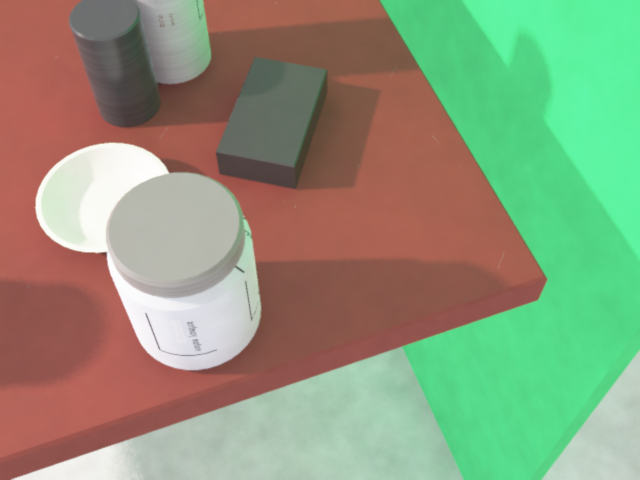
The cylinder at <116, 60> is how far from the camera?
About 19.6 inches.
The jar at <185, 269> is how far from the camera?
About 14.9 inches.
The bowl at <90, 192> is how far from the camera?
About 20.3 inches.
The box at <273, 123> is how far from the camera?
About 20.5 inches.
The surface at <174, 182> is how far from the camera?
About 16.0 inches.
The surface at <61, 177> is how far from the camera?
About 20.1 inches.
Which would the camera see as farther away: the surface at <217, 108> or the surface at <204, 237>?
The surface at <217, 108>.
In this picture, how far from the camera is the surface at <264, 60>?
About 21.7 inches.
